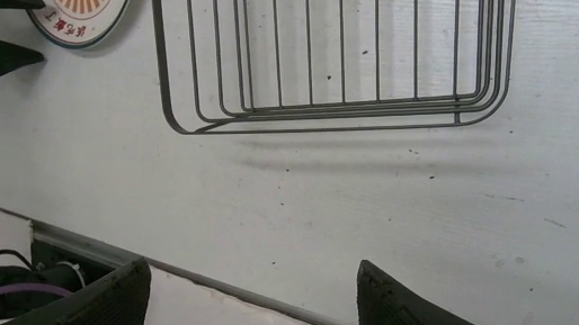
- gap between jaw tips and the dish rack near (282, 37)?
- Approx. 32.8 centimeters
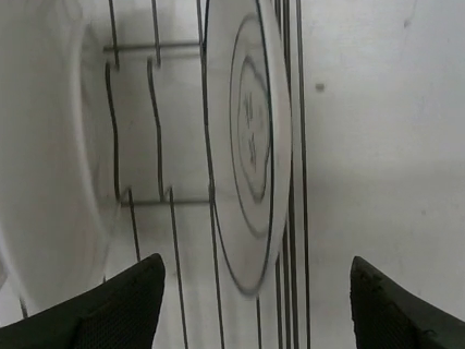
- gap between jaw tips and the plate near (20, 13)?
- Approx. 12.5 centimeters
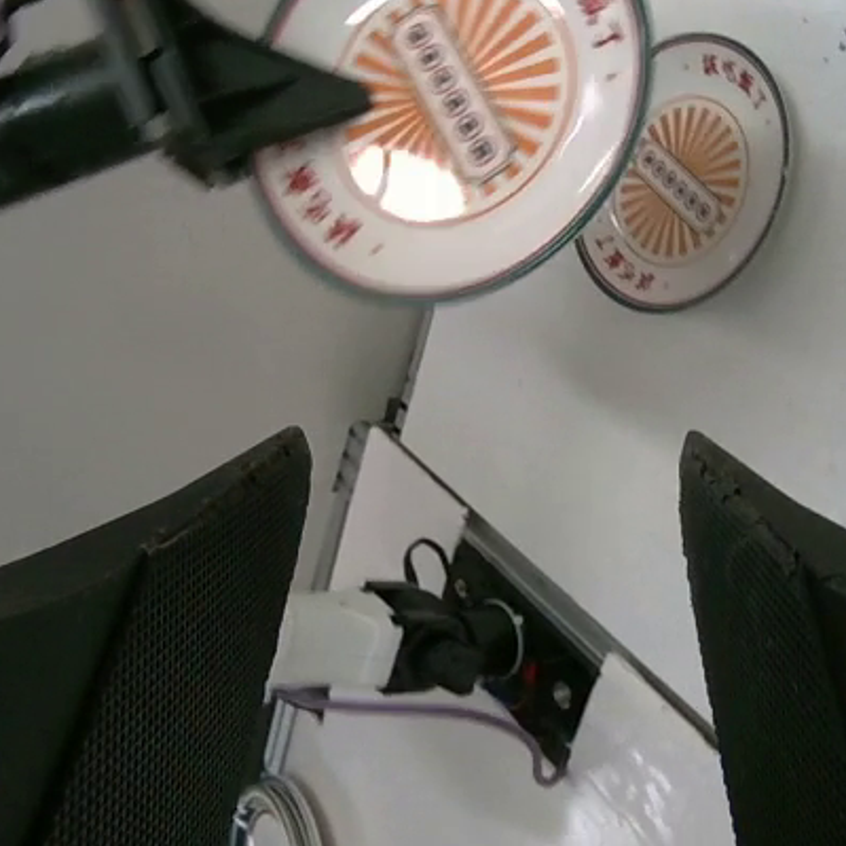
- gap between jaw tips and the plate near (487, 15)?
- Approx. 28.5 centimeters
